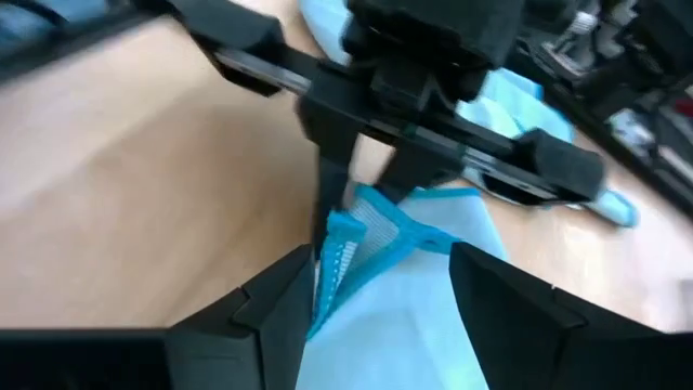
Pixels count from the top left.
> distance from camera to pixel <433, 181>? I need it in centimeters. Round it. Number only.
17
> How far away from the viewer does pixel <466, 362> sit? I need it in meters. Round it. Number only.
0.18
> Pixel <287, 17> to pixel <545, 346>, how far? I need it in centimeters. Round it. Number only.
27
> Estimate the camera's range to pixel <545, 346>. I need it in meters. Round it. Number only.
0.06
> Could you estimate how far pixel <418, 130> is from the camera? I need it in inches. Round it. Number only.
6
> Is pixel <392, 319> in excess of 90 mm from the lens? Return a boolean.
true
